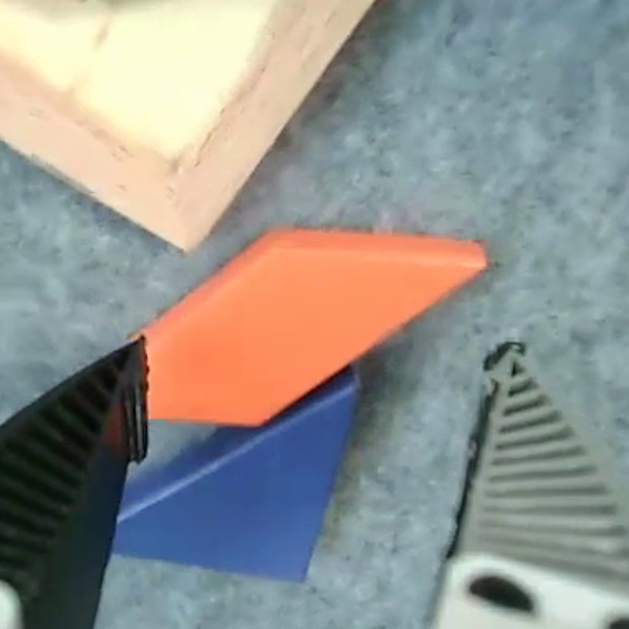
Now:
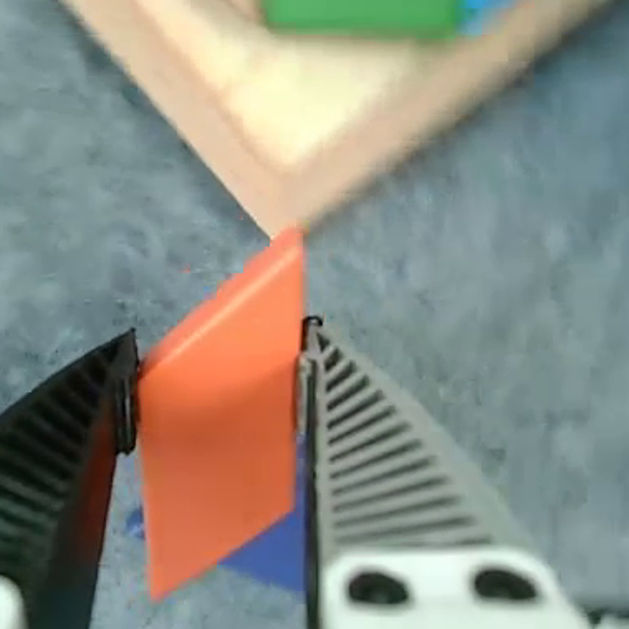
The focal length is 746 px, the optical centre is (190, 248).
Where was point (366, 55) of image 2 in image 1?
out of view
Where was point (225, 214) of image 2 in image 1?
[127, 228]
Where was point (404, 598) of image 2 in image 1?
on the gripper
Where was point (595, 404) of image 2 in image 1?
out of view
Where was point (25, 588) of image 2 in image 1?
on the gripper
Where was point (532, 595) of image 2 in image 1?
on the gripper
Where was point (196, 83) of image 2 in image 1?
[31, 83]
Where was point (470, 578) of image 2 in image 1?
on the gripper
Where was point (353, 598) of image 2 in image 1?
on the gripper
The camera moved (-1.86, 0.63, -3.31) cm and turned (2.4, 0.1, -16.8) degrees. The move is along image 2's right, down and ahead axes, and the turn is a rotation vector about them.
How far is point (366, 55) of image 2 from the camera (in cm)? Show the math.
In image 1: out of view, so can't triangulate
Depth ≈ 14.8 cm
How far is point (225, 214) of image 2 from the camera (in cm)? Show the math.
In image 1: (127, 228)
Lens distortion: small
Without the rotation = (127, 228) rotated by (-2.4, -0.1, 16.8) degrees = (130, 241)
Disparity in x = 130 - 225 = -95 px
Pixels from centre = 130 - 190 = -60 px
Depth = (focal length × move right - pixels from centre × move ahead) / disparity = (746 × (-1.86) - (-60) × (-3.31)) / (-95) = (-1387.56 - 198.6) / (-95) = -1586.16 / (-95) = 16.7 cm
